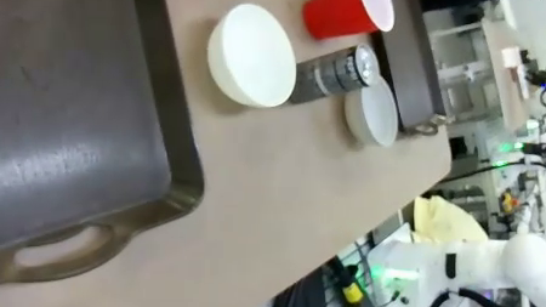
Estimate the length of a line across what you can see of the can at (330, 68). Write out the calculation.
Physical span ≈ 4.8 cm
Endpoints: (326, 54), (338, 94)
Span in pixels = √((338 − 326)² + (94 − 54)²) = 42 px
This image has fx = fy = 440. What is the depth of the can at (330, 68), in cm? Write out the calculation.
Depth = focal length × physical span / span in pixels = 440 × 4.8 / 42 = 50.3 cm
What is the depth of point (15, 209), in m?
0.29
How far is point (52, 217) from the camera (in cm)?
31.2
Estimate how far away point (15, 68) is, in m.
0.30
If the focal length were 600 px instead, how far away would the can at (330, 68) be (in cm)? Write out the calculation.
Depth = focal length × physical span / span in pixels = 600 × 4.8 / 42 = 68.6 cm
